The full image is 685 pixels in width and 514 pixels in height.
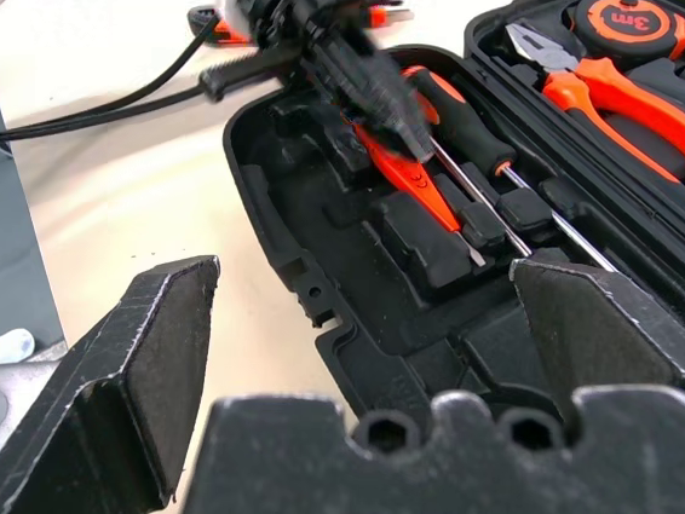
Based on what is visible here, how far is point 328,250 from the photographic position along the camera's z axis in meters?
0.21

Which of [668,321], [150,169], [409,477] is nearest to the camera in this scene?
[409,477]

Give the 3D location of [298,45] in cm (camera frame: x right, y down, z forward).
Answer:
(-2.0, -9.4, 21.3)

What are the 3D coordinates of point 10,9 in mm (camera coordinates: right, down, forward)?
(-263, -196, 375)

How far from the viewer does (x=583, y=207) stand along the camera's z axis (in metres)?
0.21

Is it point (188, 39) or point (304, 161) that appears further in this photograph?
point (188, 39)

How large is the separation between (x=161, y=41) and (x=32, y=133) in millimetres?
109

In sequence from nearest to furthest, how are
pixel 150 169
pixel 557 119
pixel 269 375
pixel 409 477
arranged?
pixel 409 477 < pixel 269 375 < pixel 557 119 < pixel 150 169

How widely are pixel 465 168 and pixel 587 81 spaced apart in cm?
8.2

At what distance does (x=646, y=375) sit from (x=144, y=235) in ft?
0.74

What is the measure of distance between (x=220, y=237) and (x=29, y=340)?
1142 mm

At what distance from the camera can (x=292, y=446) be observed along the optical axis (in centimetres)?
4.9

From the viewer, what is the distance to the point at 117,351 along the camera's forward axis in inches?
2.41

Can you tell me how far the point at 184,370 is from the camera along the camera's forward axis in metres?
0.08

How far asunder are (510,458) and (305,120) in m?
0.22

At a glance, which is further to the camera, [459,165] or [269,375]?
[459,165]

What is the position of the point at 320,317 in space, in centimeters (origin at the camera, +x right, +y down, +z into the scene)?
(-0.8, 2.3, 18.2)

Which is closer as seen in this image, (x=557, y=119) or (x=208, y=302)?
(x=208, y=302)

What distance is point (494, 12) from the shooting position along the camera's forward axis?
27.7cm

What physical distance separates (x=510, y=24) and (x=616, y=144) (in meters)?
0.10

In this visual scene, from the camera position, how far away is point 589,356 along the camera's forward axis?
7.6cm

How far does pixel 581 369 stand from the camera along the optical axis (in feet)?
0.26

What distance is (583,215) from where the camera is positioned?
0.21 metres
